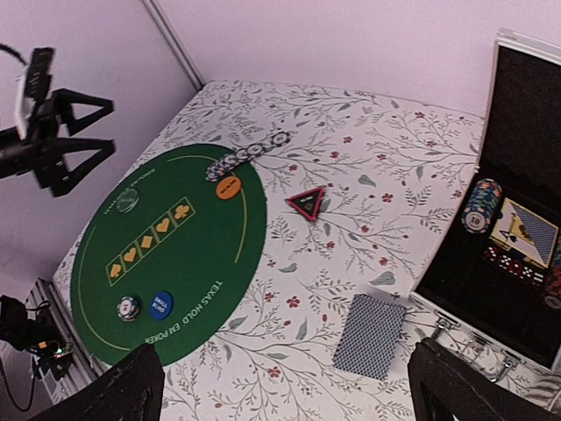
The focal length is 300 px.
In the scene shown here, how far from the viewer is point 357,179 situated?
455 mm

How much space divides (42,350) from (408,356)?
2.106 ft

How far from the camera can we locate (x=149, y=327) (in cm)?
42.3

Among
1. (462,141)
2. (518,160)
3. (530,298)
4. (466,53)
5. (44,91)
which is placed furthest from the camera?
(462,141)

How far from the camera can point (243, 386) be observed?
0.33 metres

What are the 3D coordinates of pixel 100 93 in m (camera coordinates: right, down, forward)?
(-0.457, -0.290, 0.620)

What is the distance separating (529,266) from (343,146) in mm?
349

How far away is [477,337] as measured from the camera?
254 mm

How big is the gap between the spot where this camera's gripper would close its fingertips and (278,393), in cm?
28.3

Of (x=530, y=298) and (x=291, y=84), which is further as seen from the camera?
(x=291, y=84)

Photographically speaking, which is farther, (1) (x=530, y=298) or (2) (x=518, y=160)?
(2) (x=518, y=160)

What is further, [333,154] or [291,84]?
[291,84]

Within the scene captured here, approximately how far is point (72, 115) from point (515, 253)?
590 mm

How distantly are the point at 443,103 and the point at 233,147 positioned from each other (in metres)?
0.42

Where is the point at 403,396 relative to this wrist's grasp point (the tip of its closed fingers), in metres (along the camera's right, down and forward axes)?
(0.135, 0.158, 0.178)

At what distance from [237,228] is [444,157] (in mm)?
353

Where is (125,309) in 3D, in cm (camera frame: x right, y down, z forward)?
(-26.1, 16.8, 43.5)

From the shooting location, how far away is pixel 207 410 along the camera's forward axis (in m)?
0.33

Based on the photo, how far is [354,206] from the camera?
43.0 cm

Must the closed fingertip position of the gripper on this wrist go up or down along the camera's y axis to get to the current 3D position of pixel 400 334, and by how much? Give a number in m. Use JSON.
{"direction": "down", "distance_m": 0.096}

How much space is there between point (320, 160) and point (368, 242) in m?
0.18

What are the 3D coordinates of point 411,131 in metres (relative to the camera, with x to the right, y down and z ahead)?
(0.224, -0.134, 0.472)

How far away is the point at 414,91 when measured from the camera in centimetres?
49.5

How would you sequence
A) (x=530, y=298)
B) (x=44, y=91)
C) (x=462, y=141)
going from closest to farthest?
(x=44, y=91), (x=530, y=298), (x=462, y=141)

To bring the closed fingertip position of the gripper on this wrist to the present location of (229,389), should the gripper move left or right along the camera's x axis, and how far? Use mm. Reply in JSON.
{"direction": "left", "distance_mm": 70}

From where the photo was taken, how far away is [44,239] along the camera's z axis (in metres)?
0.60

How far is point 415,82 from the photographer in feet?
1.56
